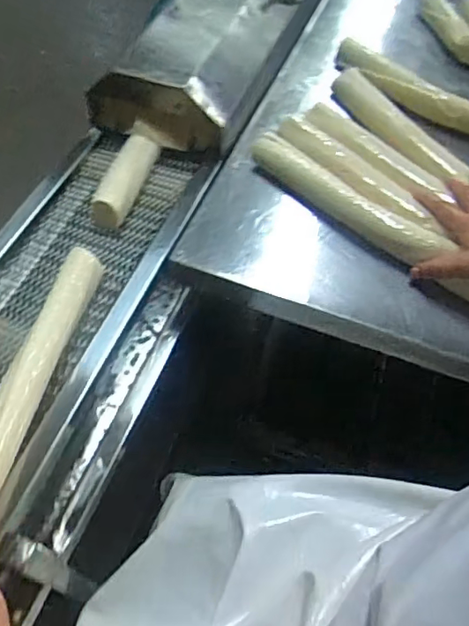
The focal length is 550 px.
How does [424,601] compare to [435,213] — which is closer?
[424,601]

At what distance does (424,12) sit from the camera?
3.097 feet

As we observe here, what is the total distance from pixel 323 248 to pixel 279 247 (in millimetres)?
715

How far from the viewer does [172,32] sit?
32.43 inches

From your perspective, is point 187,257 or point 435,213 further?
point 187,257

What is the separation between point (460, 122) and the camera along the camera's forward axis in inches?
31.91

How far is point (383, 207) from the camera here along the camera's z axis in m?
0.68

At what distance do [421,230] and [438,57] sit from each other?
1.390ft

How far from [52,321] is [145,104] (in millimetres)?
524

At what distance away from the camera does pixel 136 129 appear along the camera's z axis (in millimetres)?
748

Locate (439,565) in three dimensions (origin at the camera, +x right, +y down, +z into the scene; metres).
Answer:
(0.099, 0.121, 0.273)

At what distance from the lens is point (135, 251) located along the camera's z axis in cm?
107.3

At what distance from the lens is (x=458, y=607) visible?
0.800ft

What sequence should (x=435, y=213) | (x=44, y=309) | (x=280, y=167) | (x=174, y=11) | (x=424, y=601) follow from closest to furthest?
(x=424, y=601)
(x=435, y=213)
(x=280, y=167)
(x=174, y=11)
(x=44, y=309)

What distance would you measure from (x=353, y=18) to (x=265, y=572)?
3.643ft

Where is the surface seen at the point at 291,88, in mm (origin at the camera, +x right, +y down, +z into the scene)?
(94, -371, 889)

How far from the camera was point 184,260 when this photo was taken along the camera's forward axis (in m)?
1.17

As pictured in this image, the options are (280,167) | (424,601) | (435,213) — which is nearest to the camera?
(424,601)

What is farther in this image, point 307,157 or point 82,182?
point 82,182

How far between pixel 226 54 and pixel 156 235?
1.250 feet

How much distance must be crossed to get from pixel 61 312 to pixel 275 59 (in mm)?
625

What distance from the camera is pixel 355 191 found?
2.250 feet

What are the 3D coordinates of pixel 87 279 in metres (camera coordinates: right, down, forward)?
(-0.283, -0.065, 1.064)
